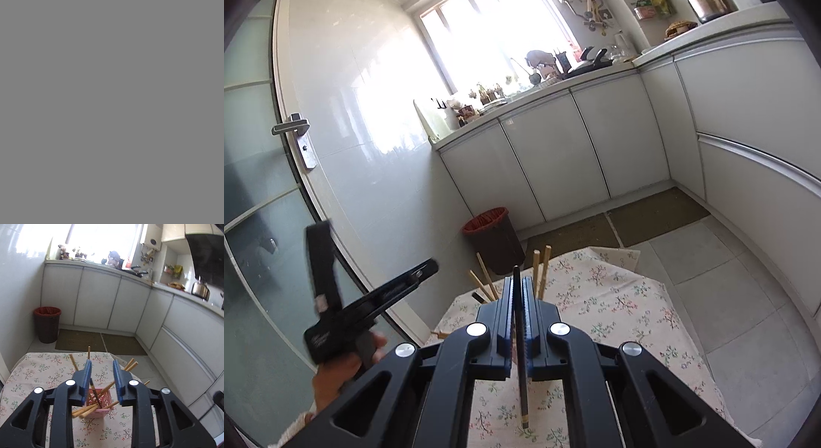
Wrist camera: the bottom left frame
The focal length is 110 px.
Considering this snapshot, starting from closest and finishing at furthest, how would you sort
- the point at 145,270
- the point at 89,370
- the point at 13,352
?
the point at 89,370
the point at 13,352
the point at 145,270

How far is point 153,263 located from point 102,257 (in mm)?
863

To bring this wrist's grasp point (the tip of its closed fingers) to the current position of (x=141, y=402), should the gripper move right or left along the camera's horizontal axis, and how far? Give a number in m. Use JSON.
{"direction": "right", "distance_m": 0.032}

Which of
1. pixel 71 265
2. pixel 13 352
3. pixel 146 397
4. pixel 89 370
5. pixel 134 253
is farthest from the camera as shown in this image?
pixel 134 253

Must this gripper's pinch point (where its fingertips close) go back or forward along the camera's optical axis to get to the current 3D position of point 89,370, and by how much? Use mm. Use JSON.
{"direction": "back", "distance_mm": 27}

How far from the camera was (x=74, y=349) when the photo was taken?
0.927 meters

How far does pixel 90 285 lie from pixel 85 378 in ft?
3.421

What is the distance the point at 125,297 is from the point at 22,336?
1068 mm

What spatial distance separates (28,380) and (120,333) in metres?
1.190

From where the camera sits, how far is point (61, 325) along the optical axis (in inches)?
43.52

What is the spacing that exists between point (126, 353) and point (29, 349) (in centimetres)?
96.5

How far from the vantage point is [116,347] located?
1.145 m

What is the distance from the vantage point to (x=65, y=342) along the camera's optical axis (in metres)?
0.973

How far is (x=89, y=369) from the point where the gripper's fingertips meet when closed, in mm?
28

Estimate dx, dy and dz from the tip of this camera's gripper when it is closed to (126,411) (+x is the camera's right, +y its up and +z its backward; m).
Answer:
(0.070, -0.241, -0.189)

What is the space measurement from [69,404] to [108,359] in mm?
484

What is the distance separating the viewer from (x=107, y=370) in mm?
480

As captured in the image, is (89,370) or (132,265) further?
(132,265)

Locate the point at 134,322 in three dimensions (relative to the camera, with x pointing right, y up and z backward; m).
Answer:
(0.282, 0.167, -1.326)

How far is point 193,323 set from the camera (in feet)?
2.051

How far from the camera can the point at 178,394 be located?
25.35 inches

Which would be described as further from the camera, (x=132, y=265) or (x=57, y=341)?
(x=132, y=265)

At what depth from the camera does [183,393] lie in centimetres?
60.7

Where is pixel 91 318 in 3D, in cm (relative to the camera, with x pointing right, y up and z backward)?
(-23.1, 19.9, -115.6)

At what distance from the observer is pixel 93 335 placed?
4.055ft

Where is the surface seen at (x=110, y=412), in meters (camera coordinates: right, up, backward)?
(-0.001, -0.269, -0.301)

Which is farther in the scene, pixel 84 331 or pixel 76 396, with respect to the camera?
pixel 84 331
